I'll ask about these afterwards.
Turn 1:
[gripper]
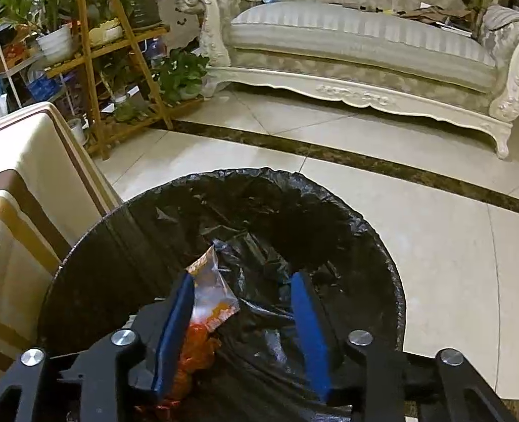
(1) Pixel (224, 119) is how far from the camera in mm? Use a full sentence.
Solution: Pixel (224, 119) has a depth from the camera of 1459 mm.
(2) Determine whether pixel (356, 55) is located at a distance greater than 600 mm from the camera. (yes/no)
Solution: yes
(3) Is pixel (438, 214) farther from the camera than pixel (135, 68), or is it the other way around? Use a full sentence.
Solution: Of pixel (438, 214) and pixel (135, 68), the one sitting further away is pixel (135, 68).
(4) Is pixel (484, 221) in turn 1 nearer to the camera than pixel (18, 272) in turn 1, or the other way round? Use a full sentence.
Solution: Between pixel (18, 272) in turn 1 and pixel (484, 221) in turn 1, the lens is nearest to pixel (18, 272) in turn 1.
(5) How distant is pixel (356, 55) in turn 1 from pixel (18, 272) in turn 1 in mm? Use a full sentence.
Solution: Pixel (18, 272) in turn 1 and pixel (356, 55) in turn 1 sit about 1359 mm from each other.
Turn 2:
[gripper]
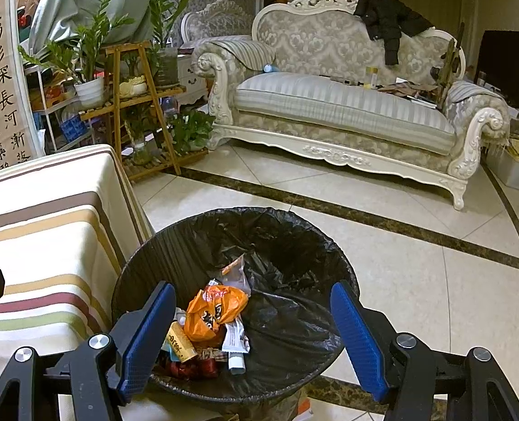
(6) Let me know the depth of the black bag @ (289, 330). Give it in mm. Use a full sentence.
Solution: The black bag @ (289, 330) appears at a camera distance of 281 mm.
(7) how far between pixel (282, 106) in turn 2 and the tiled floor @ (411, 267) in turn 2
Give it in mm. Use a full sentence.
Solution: Measured in 3D, the distance from pixel (282, 106) in turn 2 to the tiled floor @ (411, 267) in turn 2 is 1042 mm.
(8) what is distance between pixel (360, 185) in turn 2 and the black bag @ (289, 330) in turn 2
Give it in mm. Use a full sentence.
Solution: The black bag @ (289, 330) in turn 2 lies at a distance from pixel (360, 185) in turn 2 of about 1369 mm.
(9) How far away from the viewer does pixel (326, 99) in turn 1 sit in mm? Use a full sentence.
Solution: The camera is separated from pixel (326, 99) in turn 1 by 1413 mm.
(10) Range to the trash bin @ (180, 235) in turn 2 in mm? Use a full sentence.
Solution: The z-distance from the camera to the trash bin @ (180, 235) in turn 2 is 380 mm.
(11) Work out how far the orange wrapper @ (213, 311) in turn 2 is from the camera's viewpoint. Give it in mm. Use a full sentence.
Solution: Measured from the camera, the orange wrapper @ (213, 311) in turn 2 is 324 mm away.
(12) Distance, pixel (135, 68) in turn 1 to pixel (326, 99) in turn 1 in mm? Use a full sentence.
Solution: In the real scene, pixel (135, 68) in turn 1 and pixel (326, 99) in turn 1 are separated by 920 mm, point to point.
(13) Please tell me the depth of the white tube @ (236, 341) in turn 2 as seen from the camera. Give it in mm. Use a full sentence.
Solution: As far as I can tell, the white tube @ (236, 341) in turn 2 is 296 mm from the camera.
